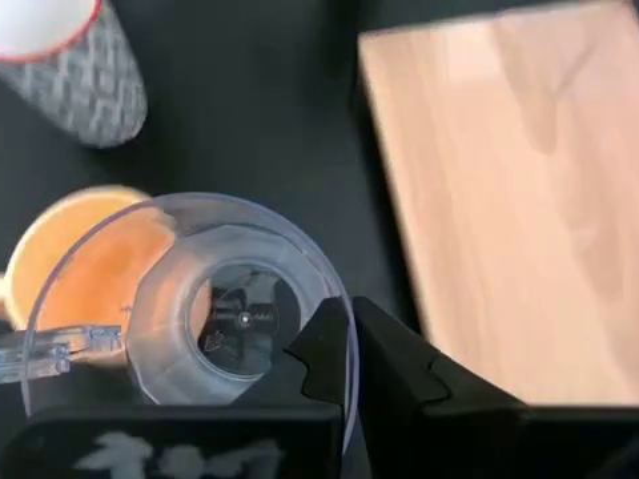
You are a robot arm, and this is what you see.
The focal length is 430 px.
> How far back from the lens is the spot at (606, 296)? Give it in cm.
approx. 24.0 cm
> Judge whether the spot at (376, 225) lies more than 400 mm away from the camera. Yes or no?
no
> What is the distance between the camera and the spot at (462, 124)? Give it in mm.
approx. 284 mm
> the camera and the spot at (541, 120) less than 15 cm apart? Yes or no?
no
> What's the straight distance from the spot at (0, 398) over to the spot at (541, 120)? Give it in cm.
approx. 39.7 cm
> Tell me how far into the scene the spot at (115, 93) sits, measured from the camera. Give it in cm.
approx. 29.3 cm
